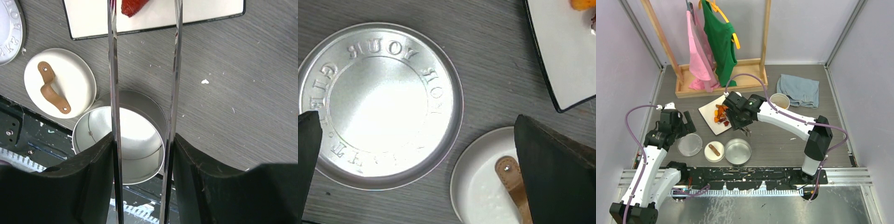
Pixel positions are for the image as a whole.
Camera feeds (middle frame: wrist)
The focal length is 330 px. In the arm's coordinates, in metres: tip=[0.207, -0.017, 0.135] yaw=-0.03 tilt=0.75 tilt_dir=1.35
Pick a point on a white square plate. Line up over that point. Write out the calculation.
White square plate: at (563, 22)
Going straight down, the gripper lands at: (391, 81)
Error right in the image ≈ 0.142 m
Error up in the image ≈ 0.050 m
Image right, in the arm's axes = (cos(yaw), sin(yaw)) = (cos(-0.03), sin(-0.03)) = (1.000, -0.030)
Image up, in the arm's axes = (-sin(yaw), cos(yaw)) = (0.030, 1.000)
Move = error right × image right + error up × image up = 0.142 × (1.000, -0.030) + 0.050 × (0.030, 1.000) = (0.143, 0.046) m
Goal = tip + move = (0.207, -0.017) + (0.143, 0.046) = (0.350, 0.029) m
Length of the move = √(0.143² + 0.046²) = 0.150 m
Lined up already (within 0.02 m)? 0.150 ≥ 0.02, so no
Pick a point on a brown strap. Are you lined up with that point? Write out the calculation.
Brown strap: at (510, 176)
Going straight down, the gripper lands at: (391, 81)
Error right in the image ≈ 0.097 m
Error up in the image ≈ -0.077 m
Image right, in the arm's axes = (cos(yaw), sin(yaw)) = (cos(-0.03), sin(-0.03)) = (1.000, -0.030)
Image up, in the arm's axes = (-sin(yaw), cos(yaw)) = (0.030, 1.000)
Move = error right × image right + error up × image up = 0.097 × (1.000, -0.030) + (-0.077) × (0.030, 1.000) = (0.095, -0.080) m
Goal = tip + move = (0.207, -0.017) + (0.095, -0.080) = (0.302, -0.097) m
Length of the move = √(0.095² + (-0.080)²) = 0.124 m
Lined up (within 0.02 m)? 0.124 ≥ 0.02, so no
